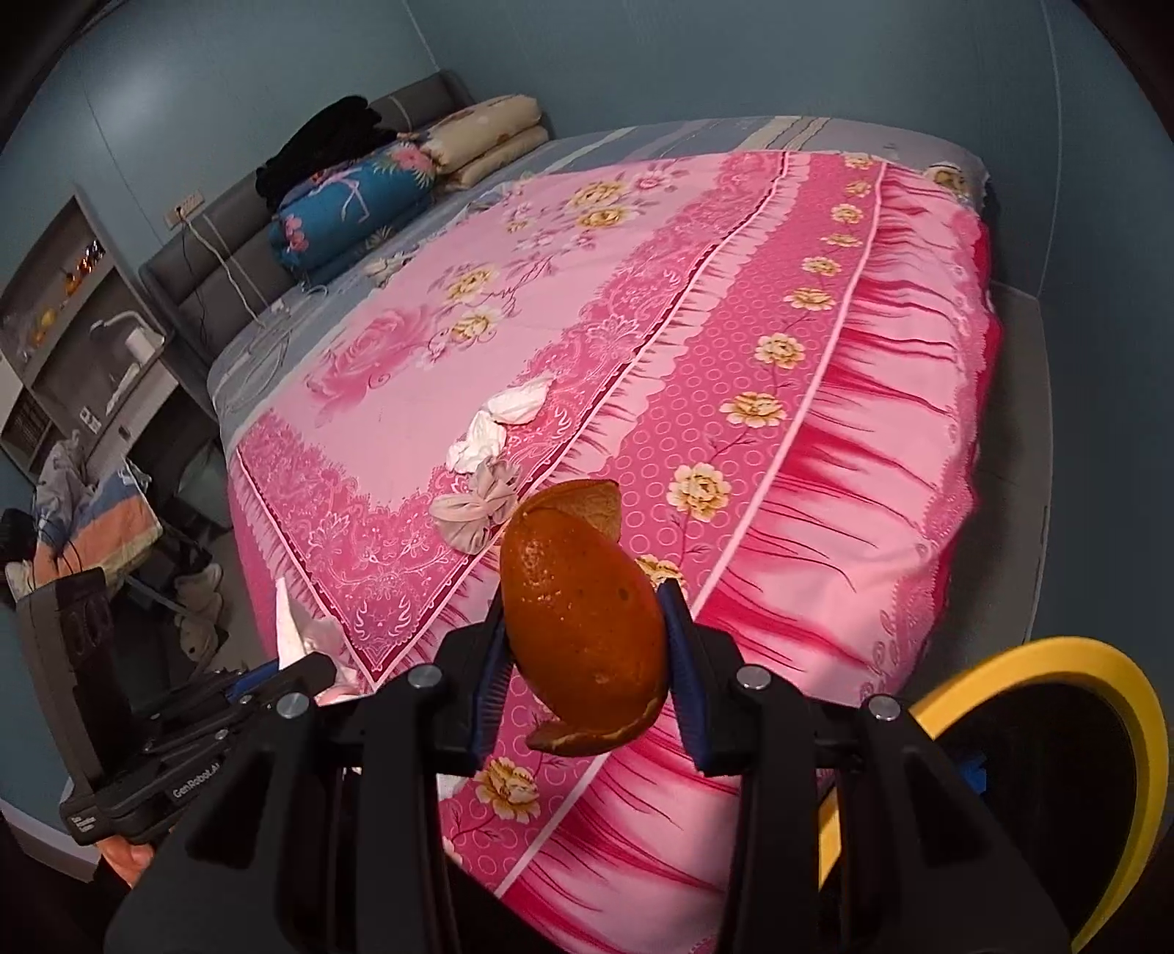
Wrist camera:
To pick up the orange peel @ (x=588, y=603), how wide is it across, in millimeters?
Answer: Around 35 mm
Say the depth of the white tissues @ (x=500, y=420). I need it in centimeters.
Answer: Around 45.0 cm
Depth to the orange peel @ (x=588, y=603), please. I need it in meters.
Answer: Around 0.094 m
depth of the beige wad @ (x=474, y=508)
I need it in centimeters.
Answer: Around 36.2 cm
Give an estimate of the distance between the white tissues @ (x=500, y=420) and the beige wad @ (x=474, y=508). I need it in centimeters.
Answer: Around 12.1 cm
